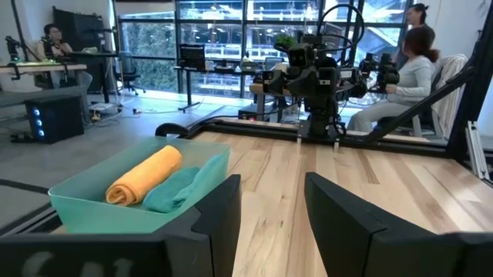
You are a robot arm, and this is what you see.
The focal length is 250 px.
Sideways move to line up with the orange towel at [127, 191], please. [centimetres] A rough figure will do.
My estimate is 19 cm to the left.
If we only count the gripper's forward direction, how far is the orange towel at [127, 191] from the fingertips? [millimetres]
Roughly 214 mm ahead of the tips.
